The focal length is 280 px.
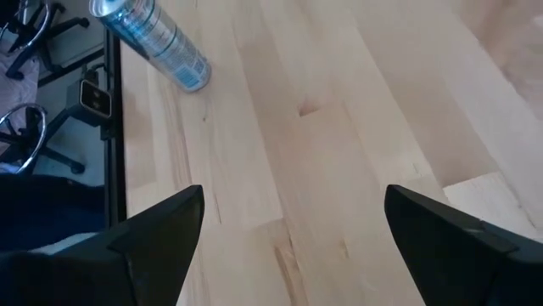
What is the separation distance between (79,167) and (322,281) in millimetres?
1644

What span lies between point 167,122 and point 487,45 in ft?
1.188

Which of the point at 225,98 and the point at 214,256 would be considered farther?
the point at 225,98

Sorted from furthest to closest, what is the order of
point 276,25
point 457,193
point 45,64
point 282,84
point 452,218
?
point 45,64, point 276,25, point 282,84, point 457,193, point 452,218

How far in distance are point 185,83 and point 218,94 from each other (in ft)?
0.136

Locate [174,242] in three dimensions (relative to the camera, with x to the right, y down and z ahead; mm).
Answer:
(-28, 26, 79)

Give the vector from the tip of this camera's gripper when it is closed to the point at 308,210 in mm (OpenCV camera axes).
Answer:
(26, 37, 157)

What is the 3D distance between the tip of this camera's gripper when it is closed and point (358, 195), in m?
0.165

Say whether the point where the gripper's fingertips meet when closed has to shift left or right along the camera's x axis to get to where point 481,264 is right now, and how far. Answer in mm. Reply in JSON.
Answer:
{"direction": "right", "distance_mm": 40}

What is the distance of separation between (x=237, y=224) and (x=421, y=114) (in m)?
0.210

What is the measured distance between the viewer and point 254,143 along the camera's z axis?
309 millimetres

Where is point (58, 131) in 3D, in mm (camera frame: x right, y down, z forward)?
(-1260, -127, 1633)

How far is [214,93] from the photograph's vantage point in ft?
1.147

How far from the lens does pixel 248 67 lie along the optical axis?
0.347 m

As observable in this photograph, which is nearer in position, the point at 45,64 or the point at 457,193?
the point at 457,193

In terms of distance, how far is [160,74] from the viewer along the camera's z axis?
0.393 metres

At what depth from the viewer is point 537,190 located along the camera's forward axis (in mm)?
216

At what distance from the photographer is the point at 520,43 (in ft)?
0.837

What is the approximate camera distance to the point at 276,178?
11.30 inches

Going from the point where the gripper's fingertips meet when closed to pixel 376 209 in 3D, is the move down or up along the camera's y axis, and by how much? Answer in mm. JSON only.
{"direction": "down", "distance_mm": 33}

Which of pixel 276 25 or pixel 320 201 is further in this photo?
pixel 276 25

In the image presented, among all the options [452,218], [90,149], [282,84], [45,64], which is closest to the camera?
[452,218]

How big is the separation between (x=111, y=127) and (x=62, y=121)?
1619 millimetres

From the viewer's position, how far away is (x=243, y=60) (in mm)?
353

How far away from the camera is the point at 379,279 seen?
22.9 cm

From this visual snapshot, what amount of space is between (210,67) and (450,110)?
278mm

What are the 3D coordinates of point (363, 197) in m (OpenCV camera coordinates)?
(0.086, 0.041, 0.254)
